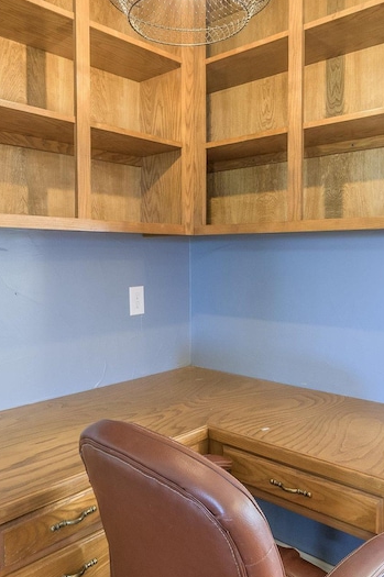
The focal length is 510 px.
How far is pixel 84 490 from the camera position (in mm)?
1278

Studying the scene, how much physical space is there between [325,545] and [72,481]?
122 centimetres

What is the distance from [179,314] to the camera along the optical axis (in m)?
2.39

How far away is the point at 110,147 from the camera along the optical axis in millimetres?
1887

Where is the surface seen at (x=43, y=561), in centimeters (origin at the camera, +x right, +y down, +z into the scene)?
(-36, 65, 120)

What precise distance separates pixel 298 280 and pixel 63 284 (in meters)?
0.93

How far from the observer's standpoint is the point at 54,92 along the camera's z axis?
5.86 feet

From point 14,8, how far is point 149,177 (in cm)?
81

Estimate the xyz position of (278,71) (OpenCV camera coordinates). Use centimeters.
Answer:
(34, -85, 198)

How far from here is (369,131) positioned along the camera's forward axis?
173 cm

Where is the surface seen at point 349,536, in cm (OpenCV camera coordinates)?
(58, 92, 192)

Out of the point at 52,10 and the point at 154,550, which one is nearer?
the point at 154,550

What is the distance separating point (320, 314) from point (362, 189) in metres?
0.50

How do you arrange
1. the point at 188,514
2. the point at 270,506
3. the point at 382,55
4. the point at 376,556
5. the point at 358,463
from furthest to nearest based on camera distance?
1. the point at 270,506
2. the point at 382,55
3. the point at 358,463
4. the point at 376,556
5. the point at 188,514

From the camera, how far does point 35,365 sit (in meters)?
1.81

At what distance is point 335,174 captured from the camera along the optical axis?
6.35 feet

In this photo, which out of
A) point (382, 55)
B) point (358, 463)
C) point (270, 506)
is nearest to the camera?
point (358, 463)

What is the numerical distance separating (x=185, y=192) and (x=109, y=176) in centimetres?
33

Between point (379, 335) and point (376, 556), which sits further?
point (379, 335)

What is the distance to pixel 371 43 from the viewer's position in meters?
1.77

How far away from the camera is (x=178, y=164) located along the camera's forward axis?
6.41 ft

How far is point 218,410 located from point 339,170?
100cm

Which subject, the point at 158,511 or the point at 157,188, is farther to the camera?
the point at 157,188
